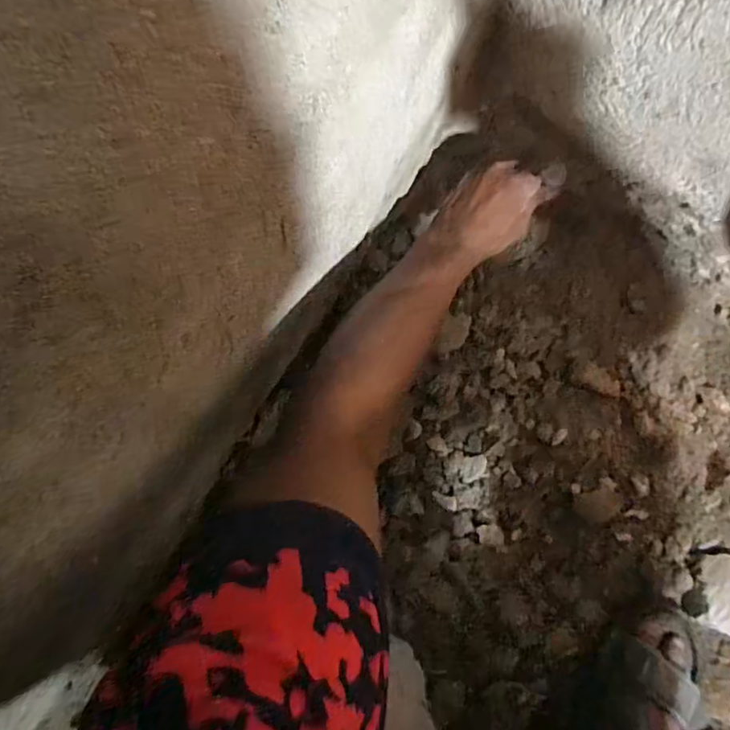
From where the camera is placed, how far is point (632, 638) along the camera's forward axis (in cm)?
59.2

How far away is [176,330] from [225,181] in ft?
0.21

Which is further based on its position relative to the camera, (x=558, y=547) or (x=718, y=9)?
(x=558, y=547)

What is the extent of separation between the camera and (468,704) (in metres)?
0.59

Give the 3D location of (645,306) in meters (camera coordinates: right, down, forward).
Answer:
(0.312, -0.065, 0.631)

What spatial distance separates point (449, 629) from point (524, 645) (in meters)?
0.08

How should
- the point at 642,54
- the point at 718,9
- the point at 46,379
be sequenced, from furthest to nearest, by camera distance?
the point at 642,54
the point at 718,9
the point at 46,379

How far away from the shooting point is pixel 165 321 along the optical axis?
19.7 cm

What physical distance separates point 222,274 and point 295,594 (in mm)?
127

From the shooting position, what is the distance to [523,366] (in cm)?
63.0

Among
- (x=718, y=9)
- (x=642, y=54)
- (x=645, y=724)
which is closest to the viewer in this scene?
(x=718, y=9)

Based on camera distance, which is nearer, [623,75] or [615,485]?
[623,75]

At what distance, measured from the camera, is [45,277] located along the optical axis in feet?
0.41

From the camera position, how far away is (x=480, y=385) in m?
0.63

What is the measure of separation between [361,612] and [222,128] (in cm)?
18.7

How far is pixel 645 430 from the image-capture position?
0.63 meters

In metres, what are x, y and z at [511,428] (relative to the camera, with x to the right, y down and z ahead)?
(0.164, 0.071, 0.632)

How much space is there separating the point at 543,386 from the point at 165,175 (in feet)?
1.81

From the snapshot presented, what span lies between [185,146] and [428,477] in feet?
1.72

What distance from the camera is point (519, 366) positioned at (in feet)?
2.07

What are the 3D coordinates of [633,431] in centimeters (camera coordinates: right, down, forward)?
(29.8, 7.3, 63.0)

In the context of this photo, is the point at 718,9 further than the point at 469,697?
No

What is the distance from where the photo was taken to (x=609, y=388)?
24.81 inches
